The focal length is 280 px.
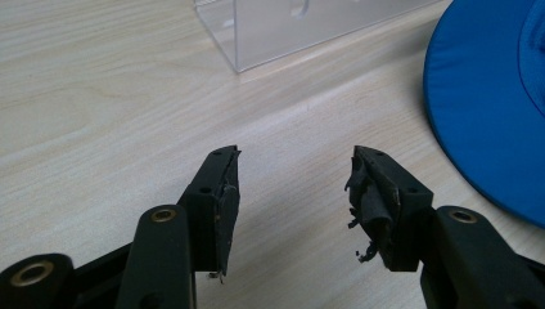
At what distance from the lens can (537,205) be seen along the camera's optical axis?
0.13 metres

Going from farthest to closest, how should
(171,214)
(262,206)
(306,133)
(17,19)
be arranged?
(17,19), (306,133), (262,206), (171,214)

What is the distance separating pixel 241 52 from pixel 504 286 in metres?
0.14

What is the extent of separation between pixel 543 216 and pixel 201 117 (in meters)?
0.17

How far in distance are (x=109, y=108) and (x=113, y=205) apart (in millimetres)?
54

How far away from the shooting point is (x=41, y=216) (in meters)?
0.12

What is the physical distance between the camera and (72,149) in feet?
0.43

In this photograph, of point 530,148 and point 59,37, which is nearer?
point 530,148

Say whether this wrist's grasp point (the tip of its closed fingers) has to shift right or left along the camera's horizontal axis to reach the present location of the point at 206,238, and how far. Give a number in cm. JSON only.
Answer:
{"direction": "left", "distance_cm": 2.7}

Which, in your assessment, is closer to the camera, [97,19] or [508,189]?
[508,189]

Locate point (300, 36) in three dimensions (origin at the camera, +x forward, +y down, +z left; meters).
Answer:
(0.161, -0.068, -0.017)

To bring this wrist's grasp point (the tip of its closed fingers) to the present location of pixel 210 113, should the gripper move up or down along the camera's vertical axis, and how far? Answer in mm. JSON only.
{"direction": "up", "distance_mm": 28}

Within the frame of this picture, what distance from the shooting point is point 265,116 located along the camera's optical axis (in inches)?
5.89

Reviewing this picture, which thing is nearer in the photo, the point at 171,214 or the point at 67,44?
the point at 171,214

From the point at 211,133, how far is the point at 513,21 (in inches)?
6.76

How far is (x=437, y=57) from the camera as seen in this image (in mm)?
150

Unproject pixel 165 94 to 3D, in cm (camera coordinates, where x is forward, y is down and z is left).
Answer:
(15.1, -3.2, 5.8)

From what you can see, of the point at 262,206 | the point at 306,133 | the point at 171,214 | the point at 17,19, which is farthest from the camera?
the point at 17,19

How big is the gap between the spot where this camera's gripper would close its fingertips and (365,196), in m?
0.04

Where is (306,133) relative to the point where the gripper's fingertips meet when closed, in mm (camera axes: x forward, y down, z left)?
(34, -18, -8)

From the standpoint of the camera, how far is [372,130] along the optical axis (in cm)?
15.1

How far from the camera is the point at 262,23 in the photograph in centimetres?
13.8

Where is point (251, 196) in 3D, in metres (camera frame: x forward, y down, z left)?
(0.128, 0.019, 0.009)

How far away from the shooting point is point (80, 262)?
0.11 metres

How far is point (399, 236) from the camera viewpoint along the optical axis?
0.07 m

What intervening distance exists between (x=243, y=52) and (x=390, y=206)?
0.11 metres

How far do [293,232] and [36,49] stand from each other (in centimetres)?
17.7
